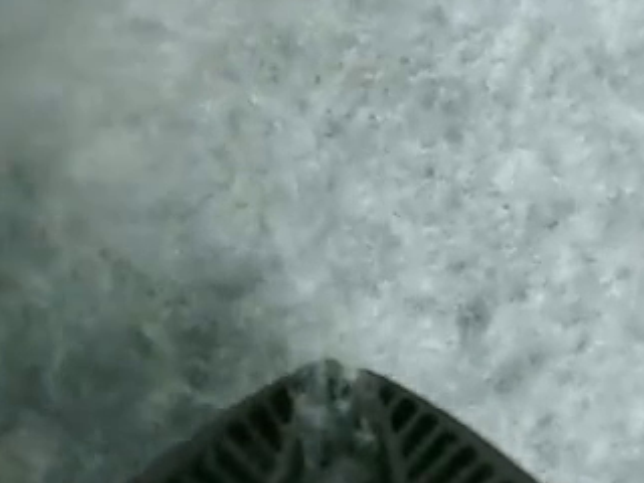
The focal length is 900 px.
Of the surface at 492,194 and the surface at 383,409, the one farther from the camera is the surface at 492,194.
From where the picture was taken, the surface at 280,220 is about 0.163m away.
From the surface at 280,220 to the surface at 109,431 it is 0.045m.
The surface at 355,266 sits 0.161m from the camera.
